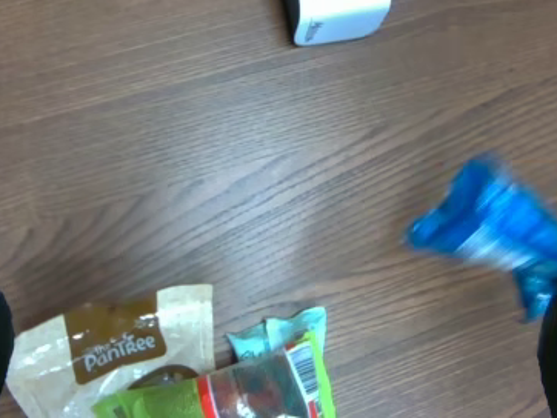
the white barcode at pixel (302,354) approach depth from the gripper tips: 0.20 m.
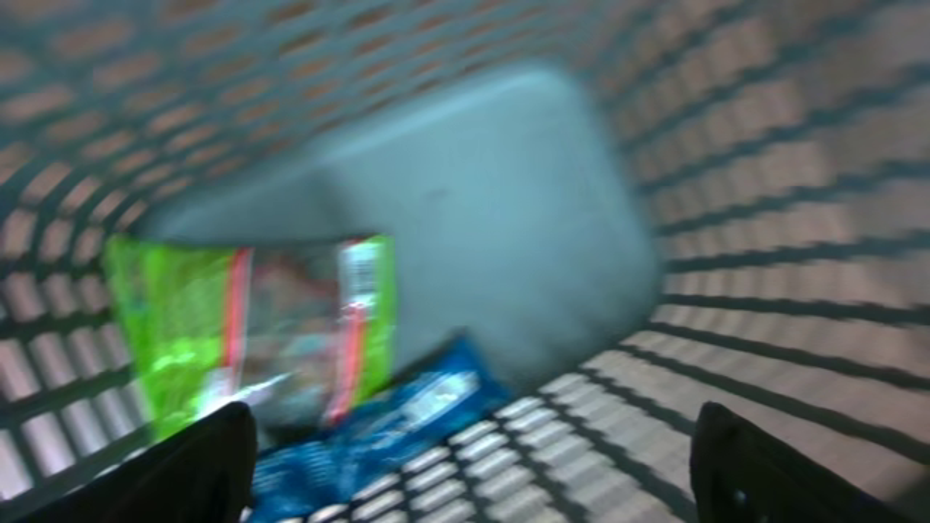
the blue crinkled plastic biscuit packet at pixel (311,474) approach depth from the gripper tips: 0.13 m.
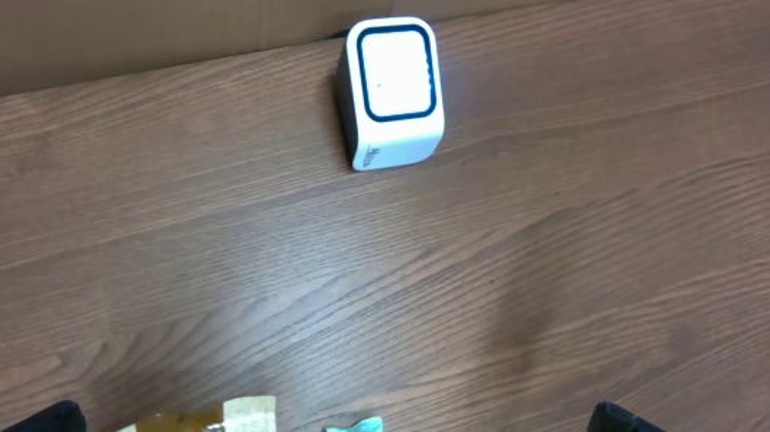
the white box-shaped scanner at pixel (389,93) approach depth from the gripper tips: 0.39 m.
